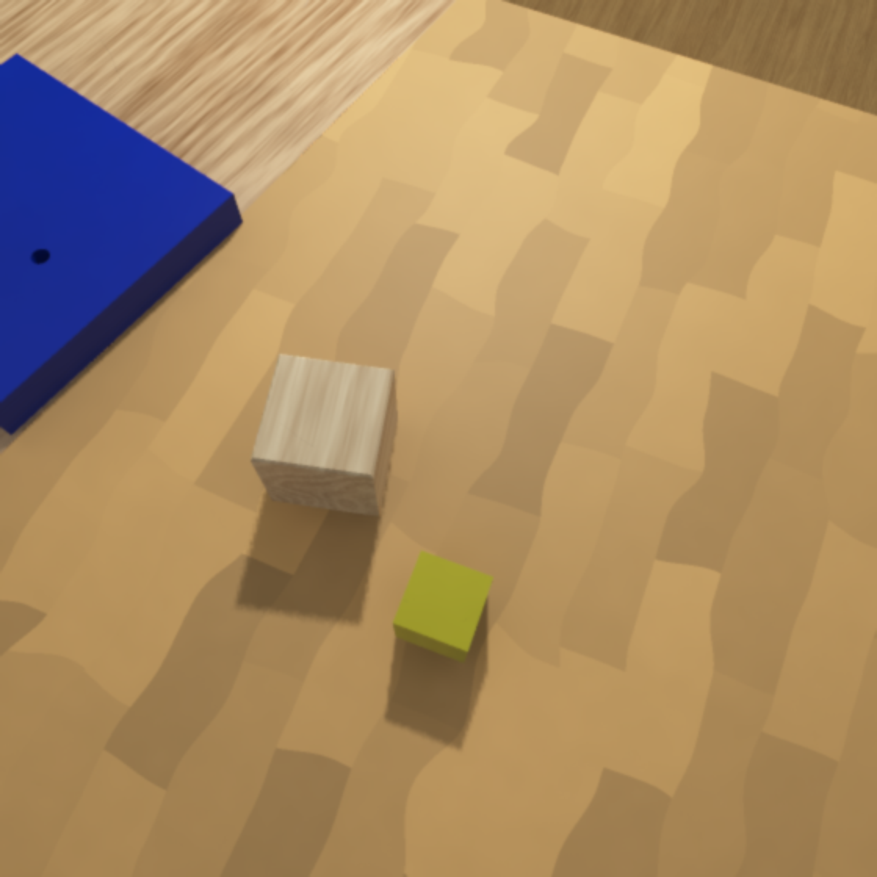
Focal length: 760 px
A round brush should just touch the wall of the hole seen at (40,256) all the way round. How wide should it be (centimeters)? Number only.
1.0
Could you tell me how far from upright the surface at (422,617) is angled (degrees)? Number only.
90
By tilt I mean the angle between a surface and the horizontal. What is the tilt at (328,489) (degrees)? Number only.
90
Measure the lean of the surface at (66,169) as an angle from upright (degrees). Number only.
90
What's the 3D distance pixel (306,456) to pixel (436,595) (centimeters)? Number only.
7.9
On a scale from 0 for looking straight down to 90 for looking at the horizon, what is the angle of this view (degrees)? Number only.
24
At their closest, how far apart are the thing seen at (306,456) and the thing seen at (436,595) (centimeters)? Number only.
3.2
